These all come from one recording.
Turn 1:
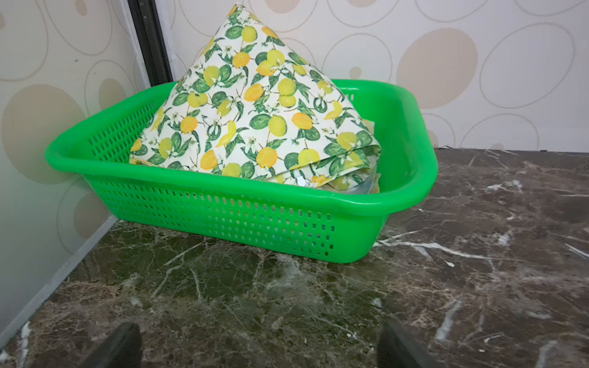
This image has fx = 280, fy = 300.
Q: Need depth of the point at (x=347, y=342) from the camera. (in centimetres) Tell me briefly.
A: About 21.2 centimetres.
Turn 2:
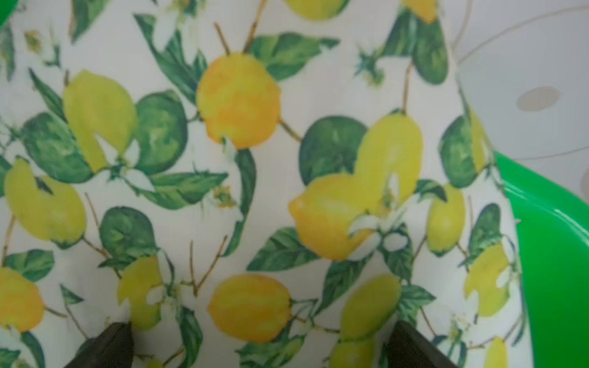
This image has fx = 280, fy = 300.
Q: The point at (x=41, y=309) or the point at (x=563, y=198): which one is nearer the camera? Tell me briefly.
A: Should be the point at (x=41, y=309).
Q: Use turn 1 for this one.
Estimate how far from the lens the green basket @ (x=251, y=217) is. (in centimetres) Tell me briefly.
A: That's 23.7 centimetres.
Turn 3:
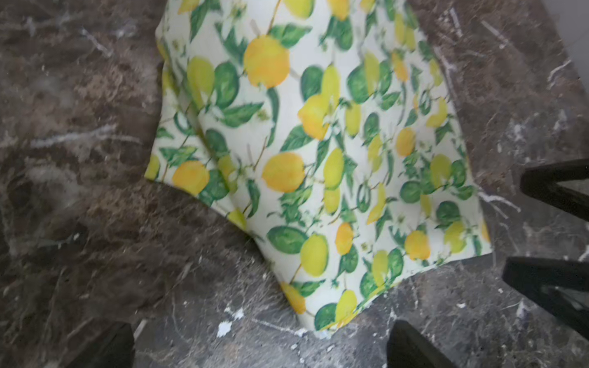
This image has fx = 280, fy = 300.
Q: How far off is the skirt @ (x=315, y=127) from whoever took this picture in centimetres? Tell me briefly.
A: The depth is 15.2 centimetres.
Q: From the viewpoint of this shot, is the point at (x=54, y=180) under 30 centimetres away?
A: yes
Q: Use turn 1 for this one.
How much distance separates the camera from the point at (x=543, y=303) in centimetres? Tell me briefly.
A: Somewhere near 24.4 centimetres.
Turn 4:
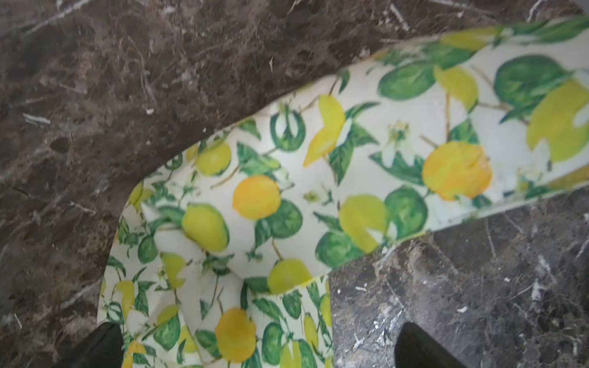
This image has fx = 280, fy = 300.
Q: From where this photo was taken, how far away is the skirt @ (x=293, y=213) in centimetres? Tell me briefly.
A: I'd estimate 13.4 centimetres.
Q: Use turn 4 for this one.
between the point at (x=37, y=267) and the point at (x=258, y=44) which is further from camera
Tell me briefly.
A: Probably the point at (x=258, y=44).
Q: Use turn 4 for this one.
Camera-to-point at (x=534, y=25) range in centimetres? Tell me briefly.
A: It's roughly 12.1 centimetres from the lens.
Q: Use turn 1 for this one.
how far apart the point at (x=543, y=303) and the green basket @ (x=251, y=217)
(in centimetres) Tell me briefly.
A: Looks like 23.7 centimetres.
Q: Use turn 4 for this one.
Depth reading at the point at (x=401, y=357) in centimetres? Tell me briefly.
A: The camera is 9.8 centimetres from the point at (x=401, y=357).
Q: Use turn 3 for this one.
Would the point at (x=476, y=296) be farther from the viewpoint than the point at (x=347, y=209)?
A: yes
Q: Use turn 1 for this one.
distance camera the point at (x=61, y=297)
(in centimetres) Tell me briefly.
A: Around 23.0 centimetres.
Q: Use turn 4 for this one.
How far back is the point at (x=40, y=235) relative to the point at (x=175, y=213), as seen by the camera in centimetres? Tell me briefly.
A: My estimate is 8.5 centimetres.
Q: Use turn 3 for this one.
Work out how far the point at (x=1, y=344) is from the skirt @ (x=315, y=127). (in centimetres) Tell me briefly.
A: Looks like 19.5 centimetres.
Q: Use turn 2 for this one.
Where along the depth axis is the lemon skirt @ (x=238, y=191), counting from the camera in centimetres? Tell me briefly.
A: Roughly 7.7 centimetres.
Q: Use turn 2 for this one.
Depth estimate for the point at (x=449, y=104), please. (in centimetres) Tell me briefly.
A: About 8.8 centimetres from the camera.
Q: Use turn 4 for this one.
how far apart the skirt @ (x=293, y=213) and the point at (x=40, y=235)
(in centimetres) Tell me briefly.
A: Somewhere around 23.3 centimetres.
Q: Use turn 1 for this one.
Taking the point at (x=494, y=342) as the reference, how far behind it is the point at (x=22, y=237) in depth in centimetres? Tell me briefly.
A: My estimate is 4.0 centimetres.
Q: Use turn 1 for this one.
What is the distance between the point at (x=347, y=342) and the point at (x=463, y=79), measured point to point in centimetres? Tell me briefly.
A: They're about 39.8 centimetres apart.
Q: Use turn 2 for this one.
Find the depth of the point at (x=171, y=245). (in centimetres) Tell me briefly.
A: Close to 8.1 centimetres.
